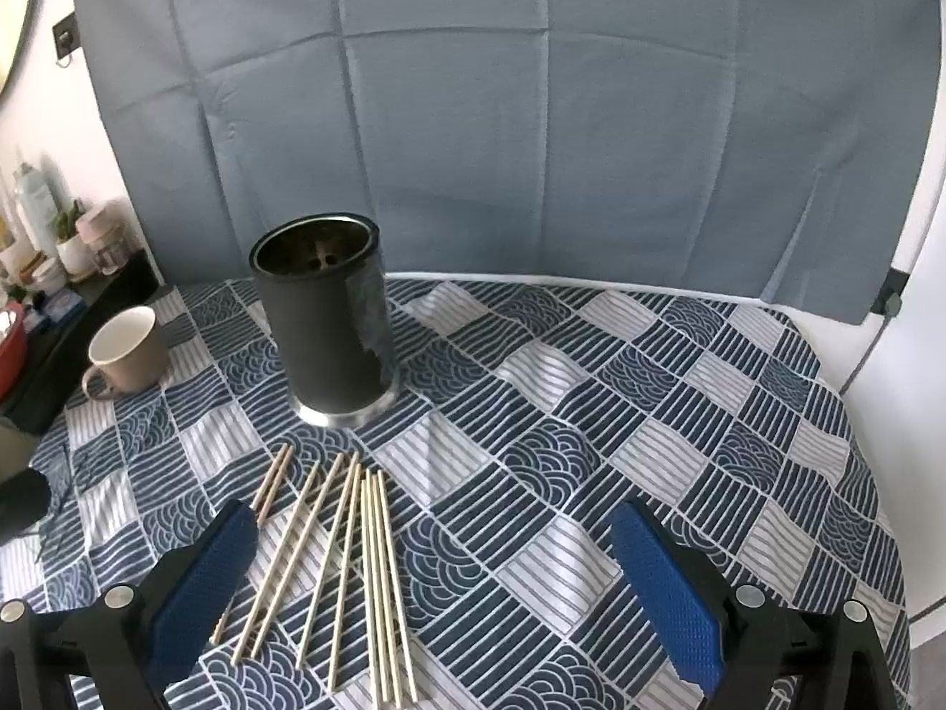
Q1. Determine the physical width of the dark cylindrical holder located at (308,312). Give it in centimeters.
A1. 9.9

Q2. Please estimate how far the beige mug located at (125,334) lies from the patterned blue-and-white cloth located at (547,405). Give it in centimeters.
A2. 50.2

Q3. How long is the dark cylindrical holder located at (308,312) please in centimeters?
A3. 19.8

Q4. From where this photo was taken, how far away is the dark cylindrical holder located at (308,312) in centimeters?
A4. 32.3

